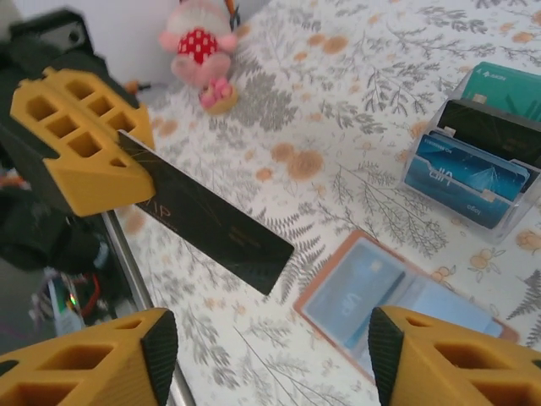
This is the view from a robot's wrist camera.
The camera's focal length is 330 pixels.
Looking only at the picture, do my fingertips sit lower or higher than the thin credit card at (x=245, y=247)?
lower
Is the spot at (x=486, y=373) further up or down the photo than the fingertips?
down
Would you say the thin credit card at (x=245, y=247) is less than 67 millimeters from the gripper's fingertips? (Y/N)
Y
